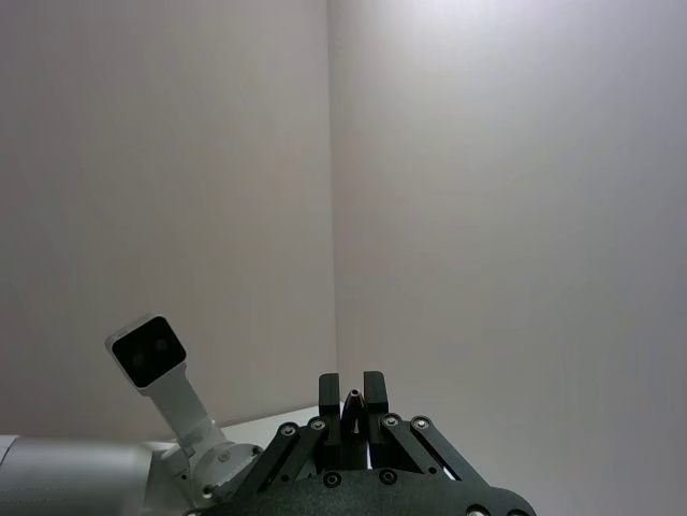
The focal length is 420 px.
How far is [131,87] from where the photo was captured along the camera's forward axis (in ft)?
2.459

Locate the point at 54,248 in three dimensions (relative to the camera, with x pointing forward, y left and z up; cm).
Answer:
(71.6, 49.1, 1.6)

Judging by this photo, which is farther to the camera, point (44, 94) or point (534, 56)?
point (44, 94)

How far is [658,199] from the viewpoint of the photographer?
435 millimetres

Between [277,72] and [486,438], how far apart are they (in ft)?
2.605

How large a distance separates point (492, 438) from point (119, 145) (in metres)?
0.795

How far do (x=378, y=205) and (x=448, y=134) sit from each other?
0.717 feet

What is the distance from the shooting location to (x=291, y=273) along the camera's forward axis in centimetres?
95.0

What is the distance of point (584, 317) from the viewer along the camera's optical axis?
51.0 cm

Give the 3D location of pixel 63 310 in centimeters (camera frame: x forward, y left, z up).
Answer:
(73.3, 48.6, -9.0)

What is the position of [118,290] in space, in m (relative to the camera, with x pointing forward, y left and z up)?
(0.774, 0.410, -0.060)

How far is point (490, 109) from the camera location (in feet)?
1.964

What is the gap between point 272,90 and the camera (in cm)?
88.3

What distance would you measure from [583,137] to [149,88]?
2.327 ft

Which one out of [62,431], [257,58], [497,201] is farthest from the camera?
[257,58]

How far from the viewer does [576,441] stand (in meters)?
0.529

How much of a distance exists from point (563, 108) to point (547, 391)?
363 millimetres

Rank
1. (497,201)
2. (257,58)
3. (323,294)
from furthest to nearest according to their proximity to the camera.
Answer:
(323,294)
(257,58)
(497,201)

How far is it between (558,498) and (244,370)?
62.2 cm

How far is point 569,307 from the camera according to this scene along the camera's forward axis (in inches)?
20.68

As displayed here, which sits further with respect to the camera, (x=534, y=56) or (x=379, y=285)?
(x=379, y=285)

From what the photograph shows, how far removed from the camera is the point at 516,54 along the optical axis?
0.553 meters

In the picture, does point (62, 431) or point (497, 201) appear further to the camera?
point (62, 431)
